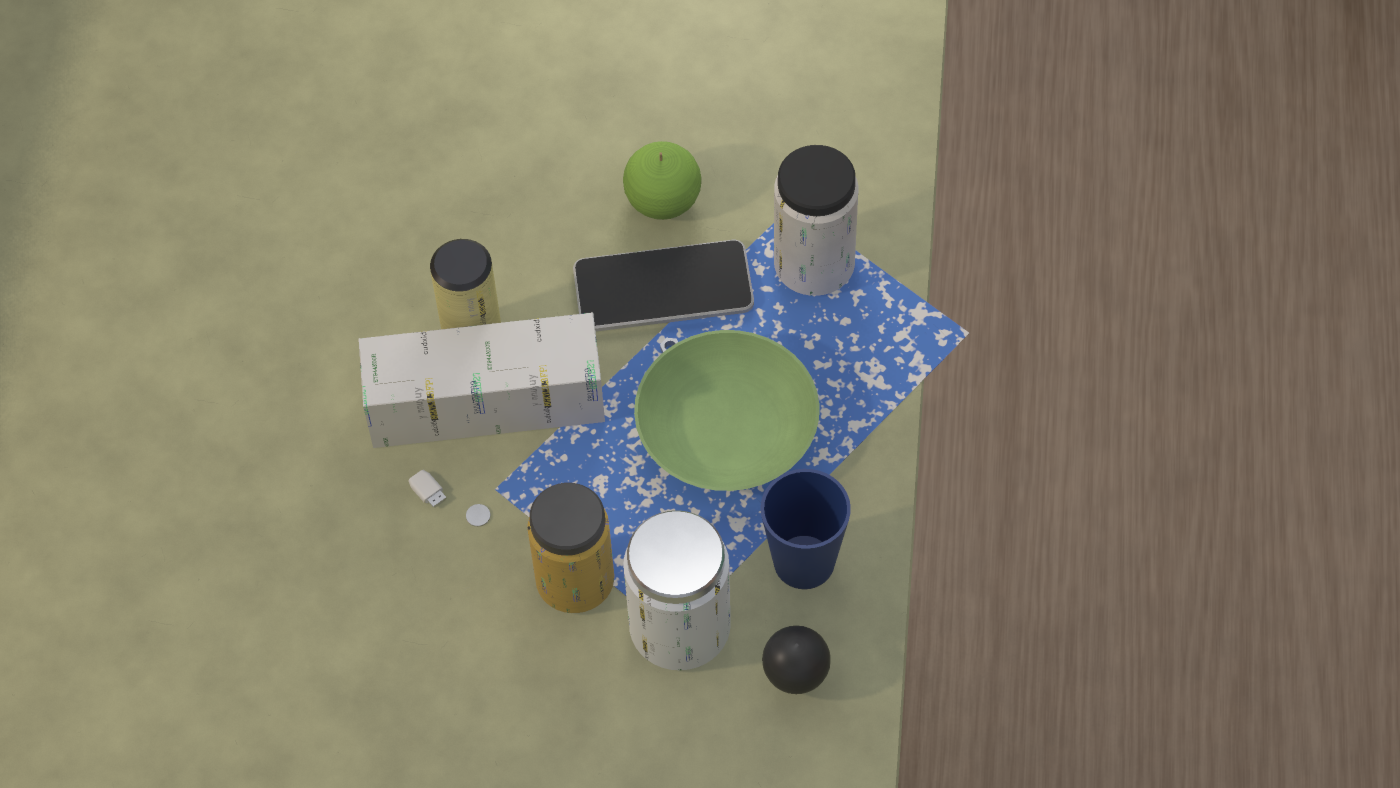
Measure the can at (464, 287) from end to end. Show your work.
Physical size ≈ 7.6 cm
Endpoints: (457, 239), (470, 325)
Apparent size = √((470 − 457)² + (325 − 239)²) = 87 px
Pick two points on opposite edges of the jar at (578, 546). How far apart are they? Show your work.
Physical size ≈ 6.5 cm
Endpoints: (531, 552), (610, 543)
Apparent size = √((610 − 531)² + (552 − 543)²) = 80 px
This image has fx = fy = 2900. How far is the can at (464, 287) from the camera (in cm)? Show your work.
Distance from the camera = focal length × physical size / apparent size = 2900 × 7.6 / 87 = 253.3 cm
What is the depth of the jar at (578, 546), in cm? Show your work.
Distance from the camera = focal length × physical size / apparent size = 2900 × 6.5 / 80 = 235.6 cm
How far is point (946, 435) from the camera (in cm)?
338.9
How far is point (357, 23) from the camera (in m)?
2.77
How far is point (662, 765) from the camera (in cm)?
238.5
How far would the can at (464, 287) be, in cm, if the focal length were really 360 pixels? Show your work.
Distance from the camera = focal length × physical size / apparent size = 360 × 7.6 / 87 = 31.4 cm
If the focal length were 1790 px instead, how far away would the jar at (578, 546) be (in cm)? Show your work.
Distance from the camera = focal length × physical size / apparent size = 1790 × 6.5 / 80 = 145.4 cm
